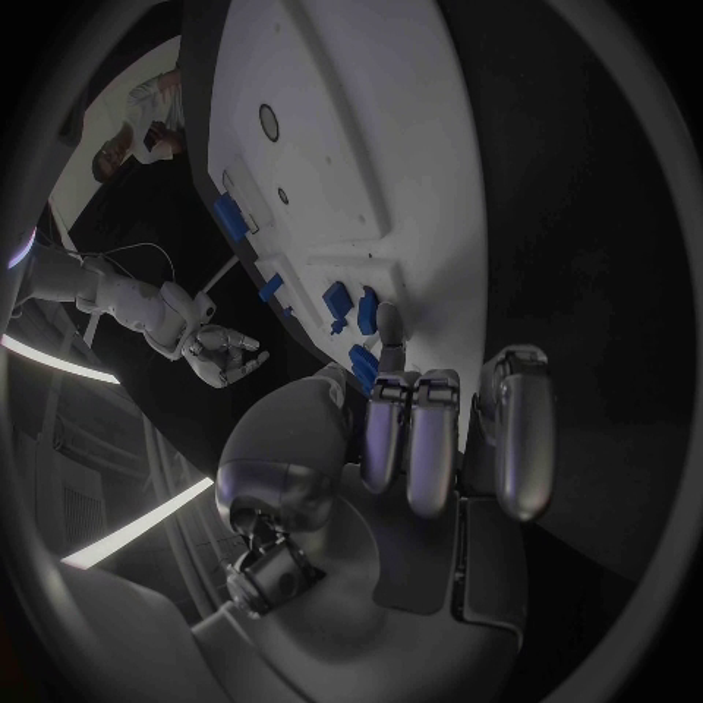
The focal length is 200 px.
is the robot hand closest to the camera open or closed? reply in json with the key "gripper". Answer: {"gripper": "open"}
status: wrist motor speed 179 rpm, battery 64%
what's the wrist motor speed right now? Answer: the wrist motor speed is 179 rpm.
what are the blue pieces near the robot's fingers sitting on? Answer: they're on a white board or table surface.
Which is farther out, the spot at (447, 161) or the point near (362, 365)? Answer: point near (362, 365)
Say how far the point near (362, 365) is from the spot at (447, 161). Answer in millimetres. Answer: 210
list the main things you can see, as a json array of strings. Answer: ["robot hand", "second robot arm", "white table", "blue pieces", "person", "strip lights"]
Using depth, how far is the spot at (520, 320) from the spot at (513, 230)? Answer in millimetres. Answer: 40
